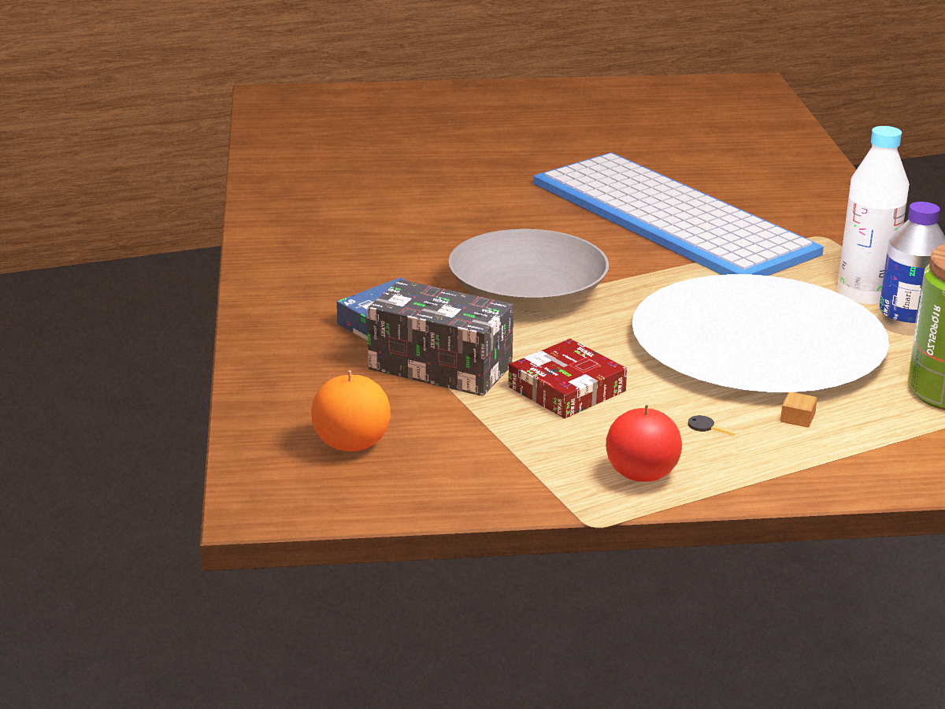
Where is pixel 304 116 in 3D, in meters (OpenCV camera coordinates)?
(-0.230, -0.325, 2.287)

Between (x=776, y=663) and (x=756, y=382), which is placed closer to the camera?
(x=756, y=382)

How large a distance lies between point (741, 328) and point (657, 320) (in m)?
0.089

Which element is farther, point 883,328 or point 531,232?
point 531,232

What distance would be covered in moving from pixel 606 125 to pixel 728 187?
25.4 centimetres

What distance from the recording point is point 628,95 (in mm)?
2377

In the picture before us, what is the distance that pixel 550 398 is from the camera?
1.586 metres

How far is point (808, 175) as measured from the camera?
2122 millimetres

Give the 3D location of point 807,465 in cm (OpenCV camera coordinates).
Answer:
(30.3, 10.1, 151.1)

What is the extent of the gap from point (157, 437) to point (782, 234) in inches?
62.49

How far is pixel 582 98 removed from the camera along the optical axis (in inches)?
93.05

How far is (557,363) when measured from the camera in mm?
1619

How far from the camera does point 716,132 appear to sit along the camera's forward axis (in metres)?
2.252

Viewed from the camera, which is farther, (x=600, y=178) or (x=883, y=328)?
(x=600, y=178)

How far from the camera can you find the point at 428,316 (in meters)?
1.611

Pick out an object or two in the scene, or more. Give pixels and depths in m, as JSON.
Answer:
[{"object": "block", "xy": [798, 409], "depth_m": 1.565}, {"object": "keyboard", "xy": [679, 217], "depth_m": 1.958}]

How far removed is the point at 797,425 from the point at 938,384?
0.143 metres

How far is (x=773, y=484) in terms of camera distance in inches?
58.48
